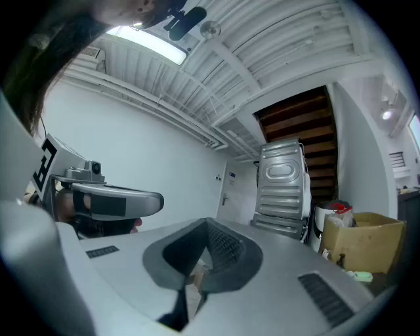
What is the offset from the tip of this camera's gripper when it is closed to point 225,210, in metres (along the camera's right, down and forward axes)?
(0.475, 1.063, 2.431)

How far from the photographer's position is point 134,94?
1180 millimetres

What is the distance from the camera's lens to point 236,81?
1139mm

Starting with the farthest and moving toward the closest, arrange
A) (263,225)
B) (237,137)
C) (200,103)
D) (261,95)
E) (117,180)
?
(237,137), (200,103), (117,180), (261,95), (263,225)

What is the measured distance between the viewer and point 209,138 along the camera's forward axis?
212.6cm

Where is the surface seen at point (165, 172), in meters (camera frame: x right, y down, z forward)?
(-0.793, 0.051, 1.751)

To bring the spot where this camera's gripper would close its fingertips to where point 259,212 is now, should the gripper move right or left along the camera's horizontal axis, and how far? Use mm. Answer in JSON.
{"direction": "right", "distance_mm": 526}

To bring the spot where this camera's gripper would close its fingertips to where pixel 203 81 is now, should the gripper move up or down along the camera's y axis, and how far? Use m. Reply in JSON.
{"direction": "up", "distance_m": 1.385}

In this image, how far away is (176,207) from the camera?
1783 millimetres

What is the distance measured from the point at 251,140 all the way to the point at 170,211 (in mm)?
2463

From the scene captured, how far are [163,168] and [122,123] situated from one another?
1122 mm

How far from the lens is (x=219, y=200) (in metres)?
2.422

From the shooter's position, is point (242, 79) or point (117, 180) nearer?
point (242, 79)

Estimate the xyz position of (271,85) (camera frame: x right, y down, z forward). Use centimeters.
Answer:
(77.8, -104.2, 89.3)

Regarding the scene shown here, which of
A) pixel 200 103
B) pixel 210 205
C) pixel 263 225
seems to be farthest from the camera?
pixel 210 205

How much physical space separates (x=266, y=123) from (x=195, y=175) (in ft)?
5.609

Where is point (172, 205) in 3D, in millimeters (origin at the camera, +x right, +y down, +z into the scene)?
(-683, 680, 1746)

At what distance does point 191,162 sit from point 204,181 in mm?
523

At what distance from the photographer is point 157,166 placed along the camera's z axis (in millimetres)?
1666

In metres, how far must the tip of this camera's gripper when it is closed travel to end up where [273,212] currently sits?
0.994

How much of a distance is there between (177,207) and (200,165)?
40.56 inches

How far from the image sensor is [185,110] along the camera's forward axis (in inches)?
73.35

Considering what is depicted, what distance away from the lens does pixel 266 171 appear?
99.5 cm

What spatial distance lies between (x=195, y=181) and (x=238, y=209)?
67.01 inches

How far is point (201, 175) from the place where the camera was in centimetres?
221.2

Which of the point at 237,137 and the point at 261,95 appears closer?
the point at 261,95
